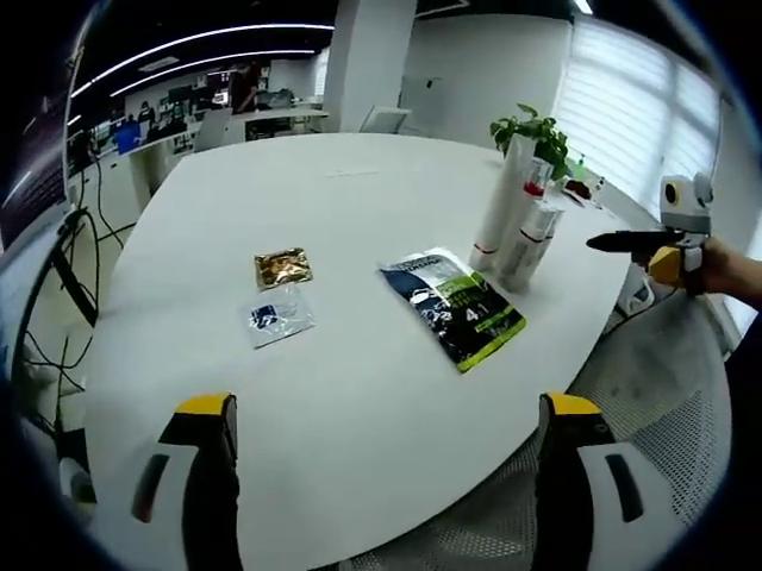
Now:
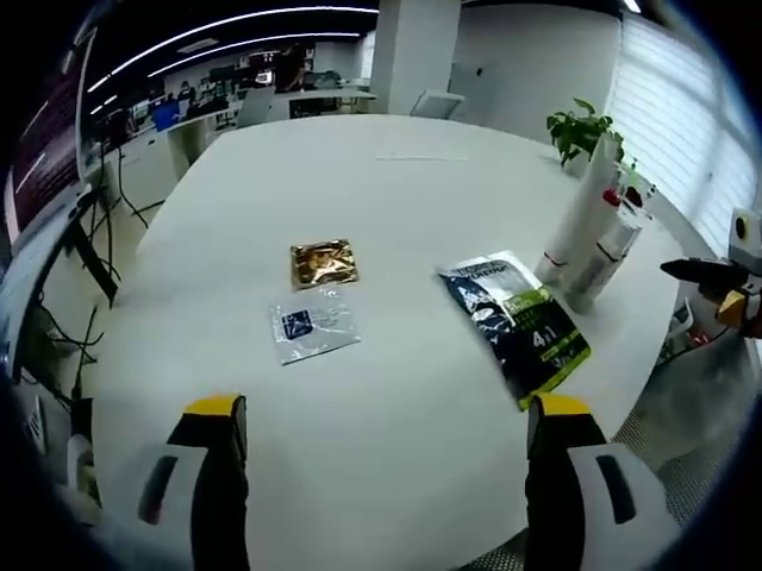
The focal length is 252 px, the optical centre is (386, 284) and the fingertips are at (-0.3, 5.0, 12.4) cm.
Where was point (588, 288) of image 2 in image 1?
[517, 269]
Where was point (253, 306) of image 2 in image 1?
[225, 309]
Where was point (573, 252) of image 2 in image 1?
[500, 240]
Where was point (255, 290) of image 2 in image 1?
[226, 296]
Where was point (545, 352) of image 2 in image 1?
[479, 325]
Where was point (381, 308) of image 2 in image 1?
[332, 300]
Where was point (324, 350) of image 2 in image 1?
[287, 334]
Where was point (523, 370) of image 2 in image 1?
[459, 340]
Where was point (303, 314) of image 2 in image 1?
[268, 307]
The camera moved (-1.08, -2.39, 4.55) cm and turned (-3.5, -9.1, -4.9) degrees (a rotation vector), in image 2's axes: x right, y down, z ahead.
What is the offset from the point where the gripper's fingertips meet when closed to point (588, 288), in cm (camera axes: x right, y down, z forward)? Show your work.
Same point in image 1: (517, 269)
Lens distortion: too large to triangulate
Estimated depth ~ 20.9 cm
Right of the camera ~ 22.0 cm
Down from the camera ~ 0.4 cm
From the fingertips = (right, down, depth) - fingertips = (22.0, 0.4, 20.9) - (-0.3, 5.0, 12.4) = (22.3, -4.6, 8.5) cm
Between the fingers? no
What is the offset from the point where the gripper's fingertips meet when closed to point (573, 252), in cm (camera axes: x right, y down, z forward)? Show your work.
Same point in image 1: (500, 240)
Lens distortion: too large to triangulate
Estimated depth ~ 22.3 cm
Right of the camera ~ 20.8 cm
Down from the camera ~ -3.6 cm
From the fingertips = (right, down, depth) - fingertips = (20.8, -3.6, 22.3) - (-0.3, 5.0, 12.4) = (21.1, -8.6, 9.9) cm
Between the fingers? no
